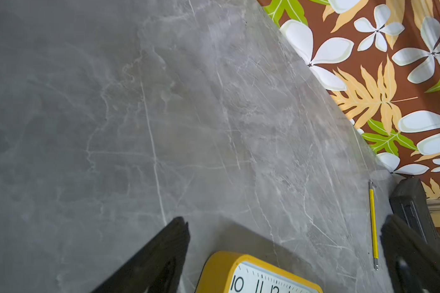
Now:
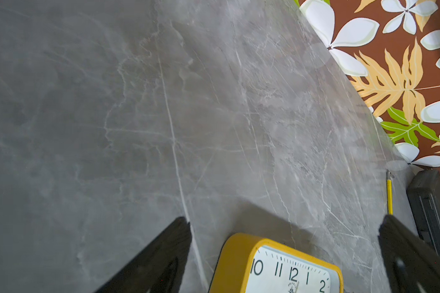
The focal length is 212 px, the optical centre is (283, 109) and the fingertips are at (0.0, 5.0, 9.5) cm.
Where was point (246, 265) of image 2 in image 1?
[226, 281]
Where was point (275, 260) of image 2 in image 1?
[255, 277]
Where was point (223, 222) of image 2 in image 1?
[205, 239]
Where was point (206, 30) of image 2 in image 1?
[188, 53]
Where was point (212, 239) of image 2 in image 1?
[194, 255]
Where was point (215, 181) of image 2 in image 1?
[197, 198]
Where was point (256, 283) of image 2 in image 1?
out of view
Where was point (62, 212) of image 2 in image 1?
[42, 234]
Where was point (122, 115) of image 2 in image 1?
[105, 137]
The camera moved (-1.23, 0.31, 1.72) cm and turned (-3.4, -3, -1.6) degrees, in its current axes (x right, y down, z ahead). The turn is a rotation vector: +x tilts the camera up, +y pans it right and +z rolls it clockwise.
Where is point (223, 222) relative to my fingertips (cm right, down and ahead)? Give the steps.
Same point in image 1: (205, 239)
Lens distortion: small
With the camera's turn undone = (205, 239) rotated by (3.4, 3, 1.6) degrees = (216, 218)
Disparity in x = 216 − 223 = -7 px, too small to triangulate
Estimated depth ≈ 20.5 cm
Right of the camera ≈ -5.8 cm
Down from the camera ≈ 10.3 cm
From the fingertips = (right, down, depth) − fingertips = (-5.8, 10.3, 20.5) − (0.0, 5.0, 9.5) = (-5.8, 5.3, 11.0) cm
Would closing now pinch that exact spot? no
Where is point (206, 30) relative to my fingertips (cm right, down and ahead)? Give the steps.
Same point in image 1: (188, 53)
Lens distortion: small
With the camera's turn undone = (188, 53) rotated by (3.4, 3, 1.6) degrees = (201, 38)
Disparity in y = 38 − 30 = 8 px, too small to triangulate
Estimated depth ≈ 25.0 cm
Right of the camera ≈ -9.1 cm
Down from the camera ≈ -8.8 cm
From the fingertips = (right, down, depth) − fingertips = (-9.1, -8.8, 25.0) − (0.0, 5.0, 9.5) = (-9.1, -13.8, 15.5) cm
Would closing now pinch that exact spot? no
